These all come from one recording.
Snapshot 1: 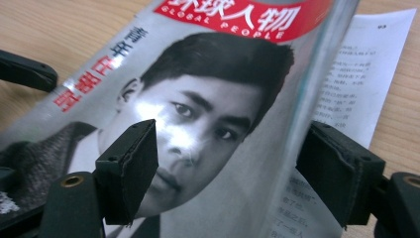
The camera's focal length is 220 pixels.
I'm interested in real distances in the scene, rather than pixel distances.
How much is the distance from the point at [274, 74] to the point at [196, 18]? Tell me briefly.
I'd say 91 mm.
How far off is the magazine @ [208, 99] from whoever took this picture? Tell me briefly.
It's 141 mm away.
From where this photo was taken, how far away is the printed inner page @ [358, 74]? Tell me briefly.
Its depth is about 141 mm.
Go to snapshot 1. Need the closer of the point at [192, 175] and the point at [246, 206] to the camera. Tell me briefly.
The point at [246, 206].
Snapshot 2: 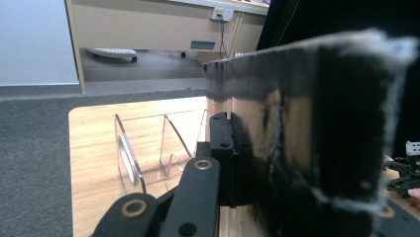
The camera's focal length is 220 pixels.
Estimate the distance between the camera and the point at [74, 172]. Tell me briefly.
The depth is 379 mm.
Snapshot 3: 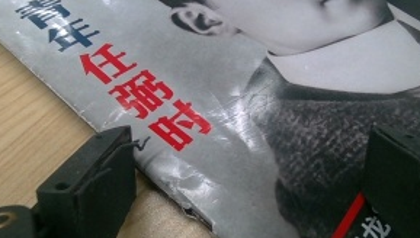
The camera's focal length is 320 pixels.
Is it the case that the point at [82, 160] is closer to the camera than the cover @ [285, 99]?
Yes.
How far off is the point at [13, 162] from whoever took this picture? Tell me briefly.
About 107 mm from the camera.
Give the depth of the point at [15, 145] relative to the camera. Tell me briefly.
It's 110 mm away.
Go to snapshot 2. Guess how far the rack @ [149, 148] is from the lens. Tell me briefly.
462 mm or so.
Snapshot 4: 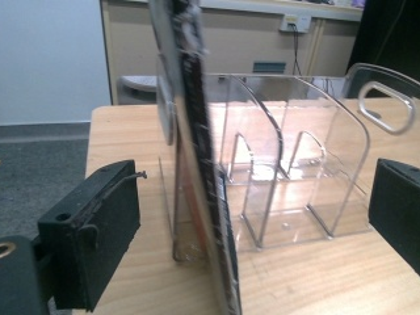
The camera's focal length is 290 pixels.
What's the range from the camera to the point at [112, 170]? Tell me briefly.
Approximately 87 mm.
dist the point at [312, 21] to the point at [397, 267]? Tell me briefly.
roughly 1657 mm
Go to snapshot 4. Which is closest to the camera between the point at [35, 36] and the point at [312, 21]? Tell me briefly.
The point at [35, 36], it seems.
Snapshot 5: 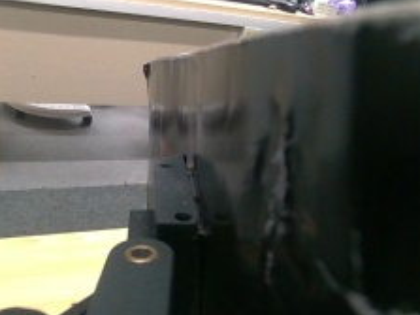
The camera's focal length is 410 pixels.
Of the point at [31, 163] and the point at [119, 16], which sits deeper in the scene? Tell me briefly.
The point at [31, 163], it's more distant.
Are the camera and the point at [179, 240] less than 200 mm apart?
Yes.
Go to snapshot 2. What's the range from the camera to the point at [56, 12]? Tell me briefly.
1193 mm.
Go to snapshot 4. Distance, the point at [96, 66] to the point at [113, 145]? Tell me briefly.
Best guess: 1201 mm.
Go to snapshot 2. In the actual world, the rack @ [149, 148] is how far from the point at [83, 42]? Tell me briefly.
approx 1253 mm
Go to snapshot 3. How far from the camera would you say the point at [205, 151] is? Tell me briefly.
I'd say 105 mm.
